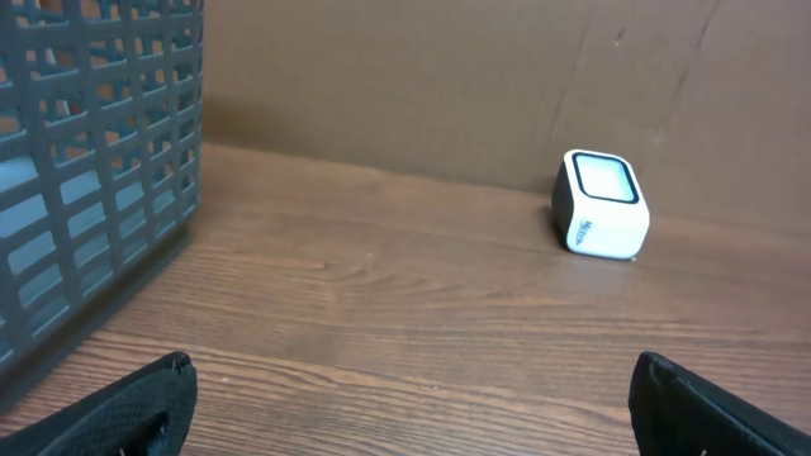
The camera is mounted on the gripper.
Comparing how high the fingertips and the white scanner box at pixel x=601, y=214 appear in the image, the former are lower.
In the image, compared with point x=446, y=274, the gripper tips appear lower.
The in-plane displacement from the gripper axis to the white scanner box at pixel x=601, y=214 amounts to 8 in right and 5 in down.
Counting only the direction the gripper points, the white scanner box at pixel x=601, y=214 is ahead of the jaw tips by 14 in.
